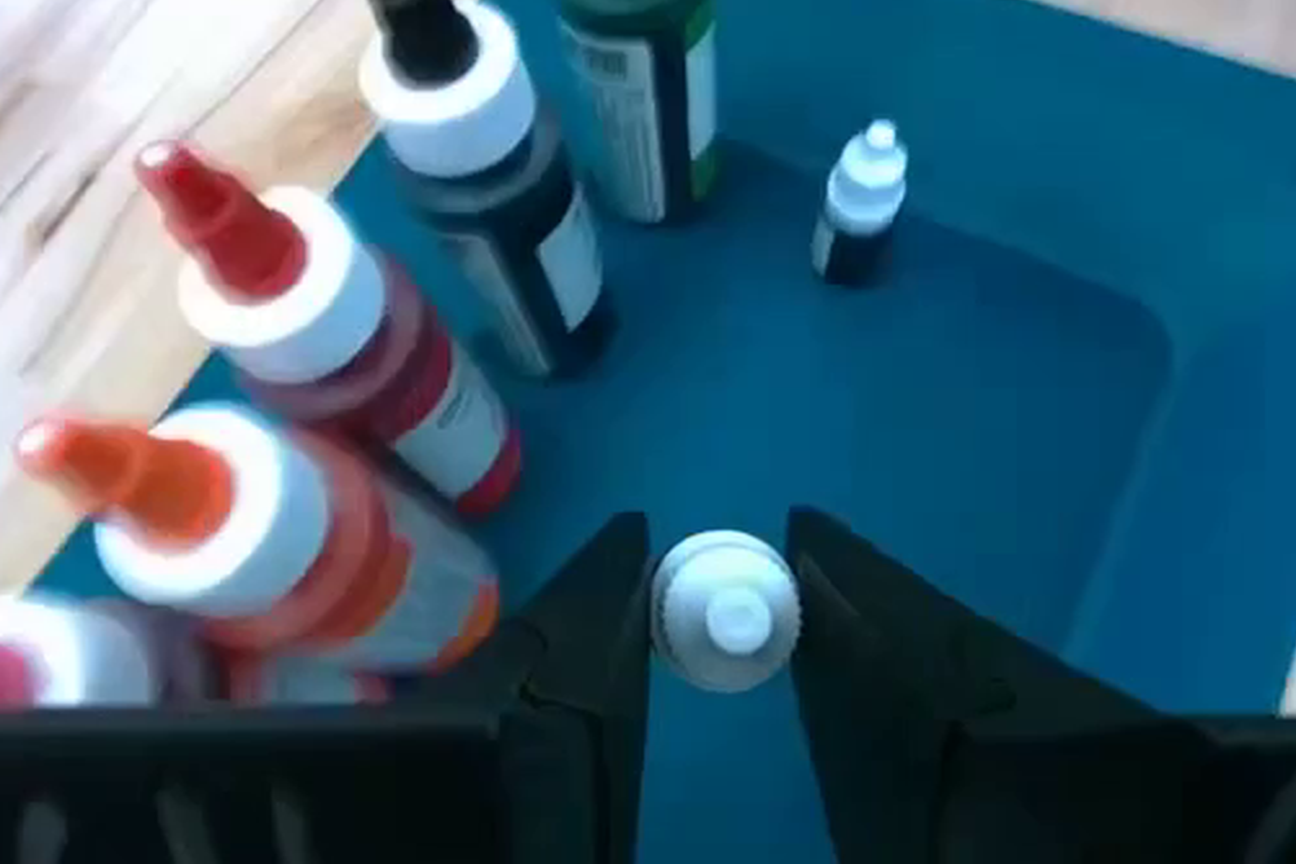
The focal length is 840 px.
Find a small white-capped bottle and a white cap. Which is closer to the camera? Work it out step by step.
Small white-capped bottle: pixel (865, 179), depth ≈ 18.6 cm
White cap: pixel (723, 591), depth ≈ 9.2 cm
Compare the depths: 9.2 < 18.6
Answer: white cap
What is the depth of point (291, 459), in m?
0.116
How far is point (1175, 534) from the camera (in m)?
0.172
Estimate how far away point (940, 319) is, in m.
0.217
